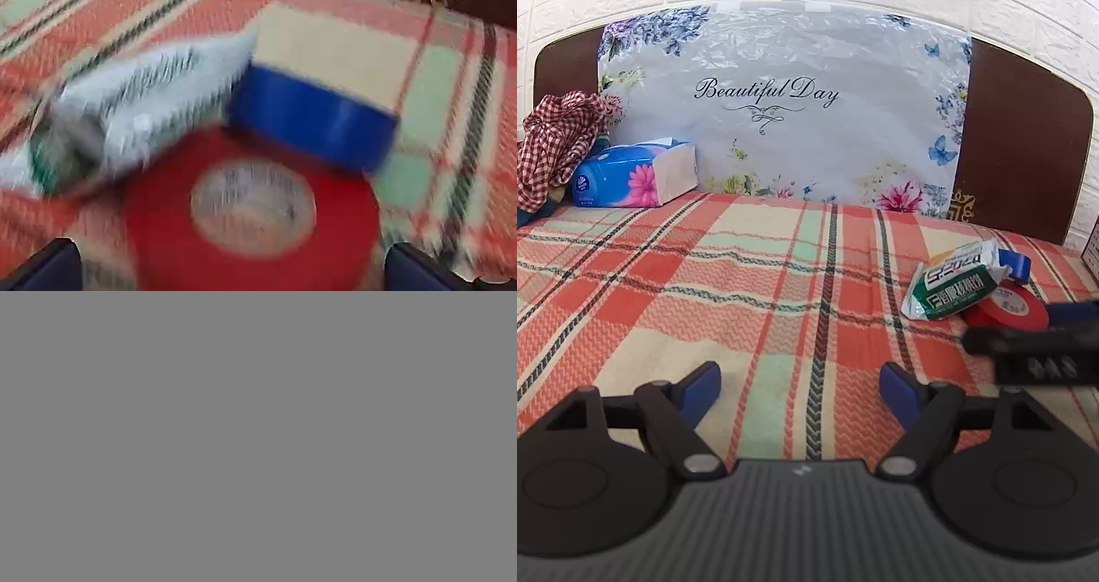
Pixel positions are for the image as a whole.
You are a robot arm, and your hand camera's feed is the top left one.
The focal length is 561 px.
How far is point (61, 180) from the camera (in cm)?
15.3
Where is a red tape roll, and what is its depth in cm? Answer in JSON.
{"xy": [251, 252], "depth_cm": 14.4}
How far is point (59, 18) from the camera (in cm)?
25.6
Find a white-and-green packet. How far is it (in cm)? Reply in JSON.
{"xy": [127, 115], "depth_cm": 13.7}
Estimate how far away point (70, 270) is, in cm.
11.6
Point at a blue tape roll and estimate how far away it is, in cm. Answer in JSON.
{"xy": [312, 120], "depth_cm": 16.0}
